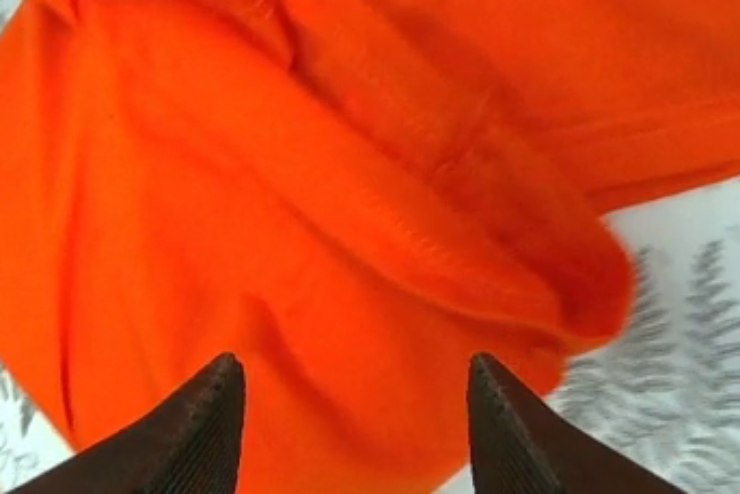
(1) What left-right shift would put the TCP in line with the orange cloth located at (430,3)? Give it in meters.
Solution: I need to move sideways to line up with the orange cloth located at (430,3), and the move is 0.021 m right.
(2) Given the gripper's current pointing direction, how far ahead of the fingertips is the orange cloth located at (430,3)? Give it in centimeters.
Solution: The fingertips would come level with the orange cloth located at (430,3) after a forward move of 14.0 cm.
